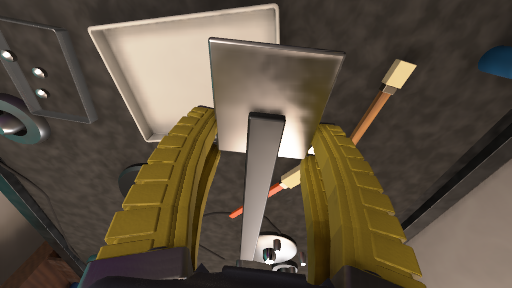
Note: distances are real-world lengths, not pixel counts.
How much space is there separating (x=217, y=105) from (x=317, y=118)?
0.210 feet

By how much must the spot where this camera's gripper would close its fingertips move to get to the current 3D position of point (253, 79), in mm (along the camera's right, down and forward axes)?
(-7, -35, -43)

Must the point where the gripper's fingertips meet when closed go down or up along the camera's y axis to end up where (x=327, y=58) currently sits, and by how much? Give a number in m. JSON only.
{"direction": "up", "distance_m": 0.042}

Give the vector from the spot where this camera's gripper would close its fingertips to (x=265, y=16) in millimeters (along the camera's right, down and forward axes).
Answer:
(16, -294, 285)

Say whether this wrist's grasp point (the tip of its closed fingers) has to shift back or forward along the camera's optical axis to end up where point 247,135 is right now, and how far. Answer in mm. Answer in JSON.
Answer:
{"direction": "back", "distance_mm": 21}

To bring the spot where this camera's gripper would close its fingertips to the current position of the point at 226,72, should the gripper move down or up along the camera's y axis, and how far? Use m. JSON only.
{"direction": "up", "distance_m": 0.038}

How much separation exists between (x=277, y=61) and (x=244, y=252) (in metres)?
0.291

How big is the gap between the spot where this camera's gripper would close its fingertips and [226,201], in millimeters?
733

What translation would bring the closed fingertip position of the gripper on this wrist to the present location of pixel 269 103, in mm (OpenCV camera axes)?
(3, -24, -33)

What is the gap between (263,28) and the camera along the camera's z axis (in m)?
0.445

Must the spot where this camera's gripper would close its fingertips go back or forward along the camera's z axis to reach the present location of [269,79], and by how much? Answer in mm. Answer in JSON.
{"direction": "back", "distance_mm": 43}

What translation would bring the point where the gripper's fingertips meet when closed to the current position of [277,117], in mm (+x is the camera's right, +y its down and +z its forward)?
(8, -15, -30)

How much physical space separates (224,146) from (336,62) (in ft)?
0.300

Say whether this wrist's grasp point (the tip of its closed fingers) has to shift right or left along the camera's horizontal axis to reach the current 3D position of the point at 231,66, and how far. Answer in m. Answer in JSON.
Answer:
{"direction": "left", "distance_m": 0.019}

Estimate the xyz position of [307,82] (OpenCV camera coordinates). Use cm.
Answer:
(2.9, -3.4, 10.3)

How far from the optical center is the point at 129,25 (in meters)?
0.420

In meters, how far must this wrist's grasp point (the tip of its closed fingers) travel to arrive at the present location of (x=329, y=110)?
0.471

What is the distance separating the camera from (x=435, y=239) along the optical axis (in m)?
2.027

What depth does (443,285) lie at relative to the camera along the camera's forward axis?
6.177ft

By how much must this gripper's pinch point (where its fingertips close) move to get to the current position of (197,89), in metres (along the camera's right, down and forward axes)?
(-0.175, -0.156, 0.391)
